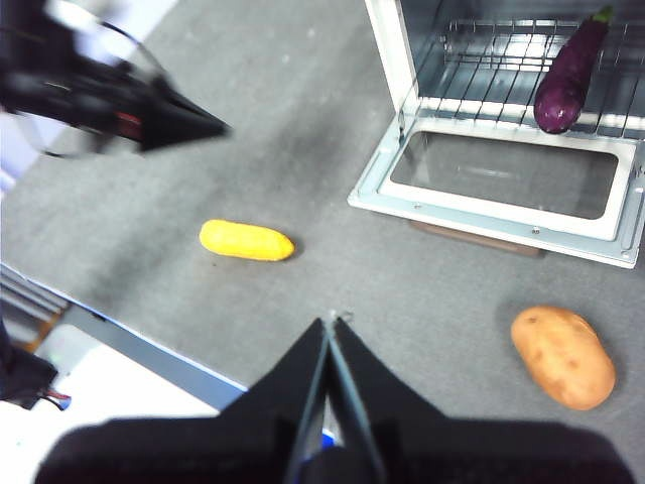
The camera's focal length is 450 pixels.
What's the actual width across the potato? Reply in plain English.
Answer:
About 2.4 inches.
How far off is the potato from whoever took this picture? Reply in plain English.
Answer:
Approximately 14.2 inches.
Say the depth of the eggplant. Reply in plain English.
Answer:
I'd say 16.8 inches.
